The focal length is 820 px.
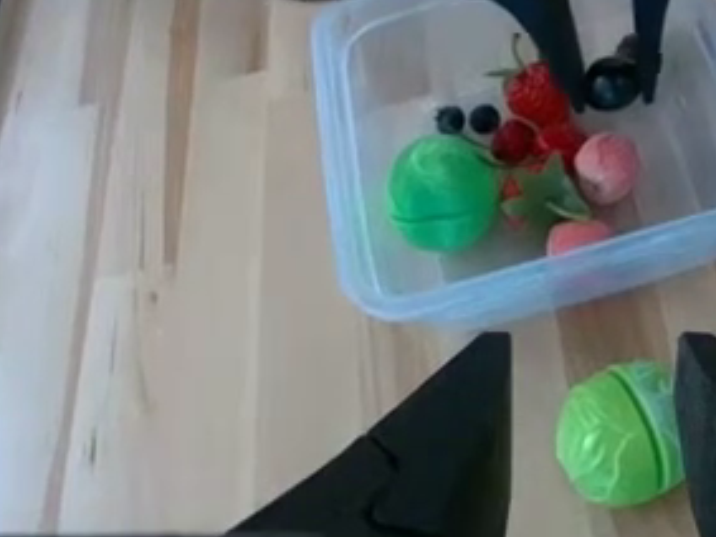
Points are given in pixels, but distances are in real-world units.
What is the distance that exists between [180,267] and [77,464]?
101mm

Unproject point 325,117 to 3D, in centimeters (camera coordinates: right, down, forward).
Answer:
(-1.2, -6.4, 35.6)

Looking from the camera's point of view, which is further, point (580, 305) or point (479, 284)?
point (580, 305)

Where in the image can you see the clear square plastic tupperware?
(363, 252)

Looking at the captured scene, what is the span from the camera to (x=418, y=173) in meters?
0.34

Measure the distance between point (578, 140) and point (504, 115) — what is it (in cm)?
5.7

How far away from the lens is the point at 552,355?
0.34m

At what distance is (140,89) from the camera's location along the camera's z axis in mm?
506

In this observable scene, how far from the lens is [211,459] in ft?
1.26

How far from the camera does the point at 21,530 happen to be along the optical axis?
394mm

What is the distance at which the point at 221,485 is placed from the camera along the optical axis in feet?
1.24

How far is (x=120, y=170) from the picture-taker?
0.48 meters

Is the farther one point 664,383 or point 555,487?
point 555,487

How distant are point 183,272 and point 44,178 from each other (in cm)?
11.5

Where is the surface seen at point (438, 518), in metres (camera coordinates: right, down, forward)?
(0.006, 0.019, 0.062)

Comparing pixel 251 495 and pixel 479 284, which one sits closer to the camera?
pixel 479 284

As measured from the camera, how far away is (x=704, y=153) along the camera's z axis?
0.35 metres

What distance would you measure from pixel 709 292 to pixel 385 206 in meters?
0.14
